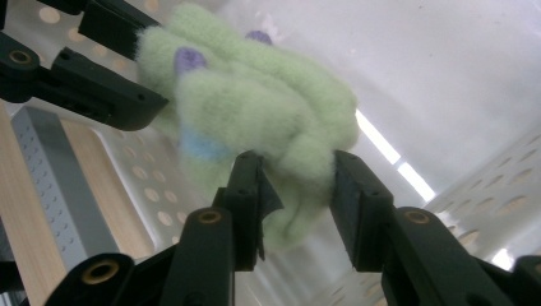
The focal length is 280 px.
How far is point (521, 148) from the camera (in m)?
0.122
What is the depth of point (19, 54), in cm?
9.1
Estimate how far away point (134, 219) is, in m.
0.185
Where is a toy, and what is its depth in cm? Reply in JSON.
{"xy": [255, 120], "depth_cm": 9.5}
